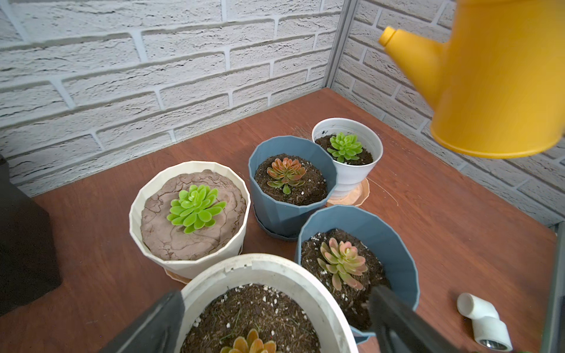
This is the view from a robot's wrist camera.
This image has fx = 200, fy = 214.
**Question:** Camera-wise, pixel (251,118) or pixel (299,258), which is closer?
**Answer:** pixel (299,258)

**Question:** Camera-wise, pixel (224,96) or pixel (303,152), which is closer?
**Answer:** pixel (303,152)

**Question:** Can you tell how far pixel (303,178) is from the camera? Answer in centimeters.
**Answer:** 33.5

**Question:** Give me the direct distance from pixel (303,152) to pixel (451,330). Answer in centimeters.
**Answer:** 34.8

